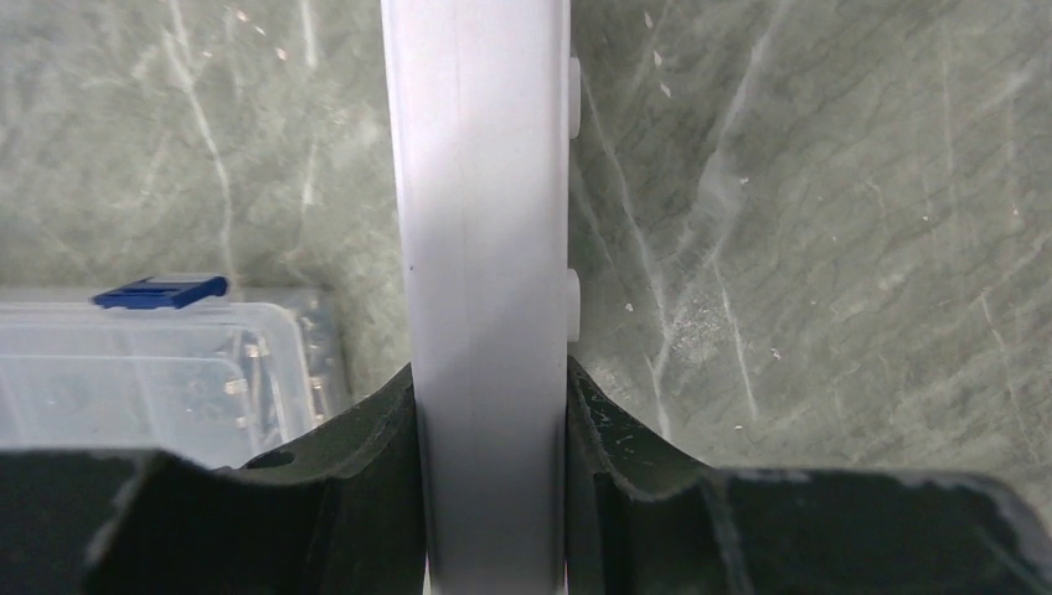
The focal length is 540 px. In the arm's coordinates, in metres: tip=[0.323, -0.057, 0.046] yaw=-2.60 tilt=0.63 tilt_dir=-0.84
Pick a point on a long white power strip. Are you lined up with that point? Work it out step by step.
Long white power strip: at (484, 98)
Where the gripper would land if lowered straight down: (502, 363)
Gap right in the picture ~ 0.005 m, ignoring height (the point only appears left of the landing spot because of the viewpoint)
Gap up in the picture ~ 0.065 m
Picture right, in the arm's axes = (cos(yaw), sin(yaw)) = (cos(-2.60), sin(-2.60)) = (-0.857, -0.516)
Picture up, in the arm's axes = (-sin(yaw), cos(yaw)) = (0.516, -0.857)
Move = gap right * picture right + gap up * picture up = 0.005 * (-0.857, -0.516) + 0.065 * (0.516, -0.857) = (0.029, -0.058) m
New position = tip + move = (0.323, -0.057) + (0.029, -0.058) = (0.352, -0.115) m
Distance to move = sqrt(0.029**2 + (-0.058)**2) = 0.065 m
Lined up (within 0.02 m)? 0.065 >= 0.02, so no
